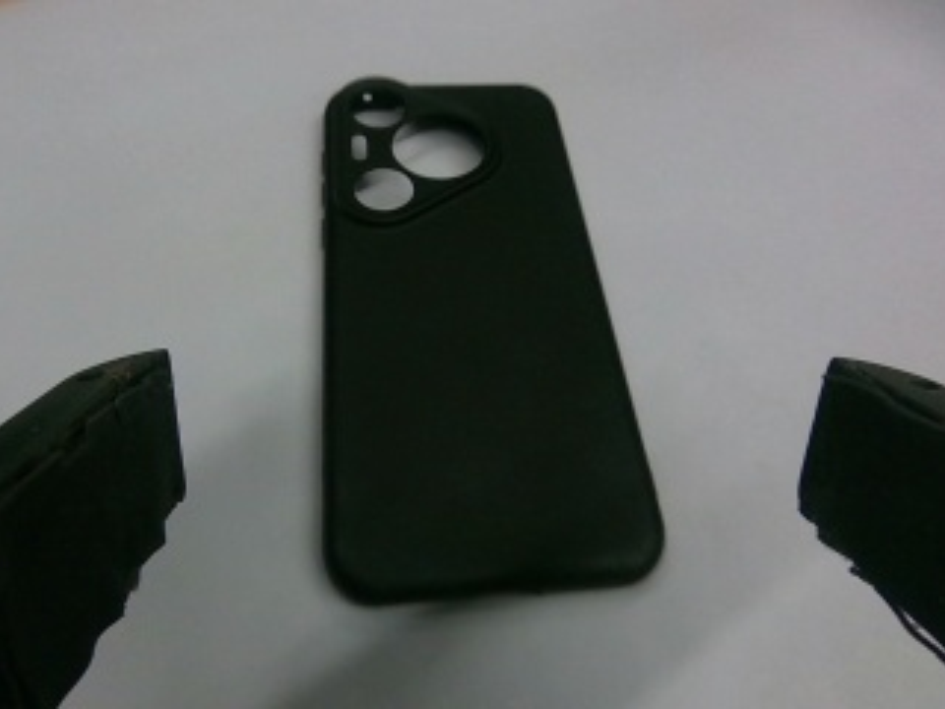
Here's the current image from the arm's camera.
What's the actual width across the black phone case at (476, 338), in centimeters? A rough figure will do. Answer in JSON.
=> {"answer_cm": 8}
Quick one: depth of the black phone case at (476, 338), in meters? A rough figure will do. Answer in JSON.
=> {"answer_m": 0.17}
